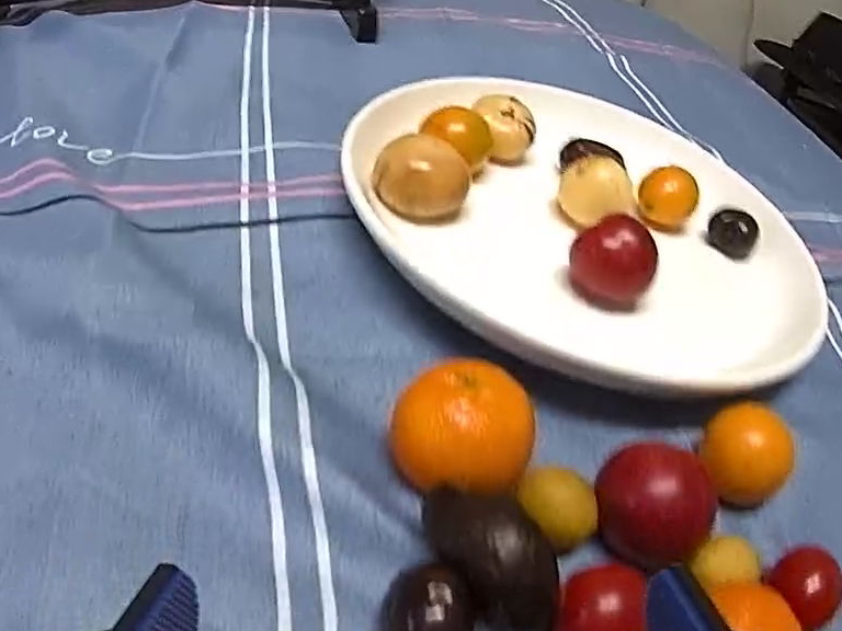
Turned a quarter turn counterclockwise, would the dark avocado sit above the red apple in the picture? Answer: No.
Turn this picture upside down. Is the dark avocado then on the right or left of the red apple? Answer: Right.
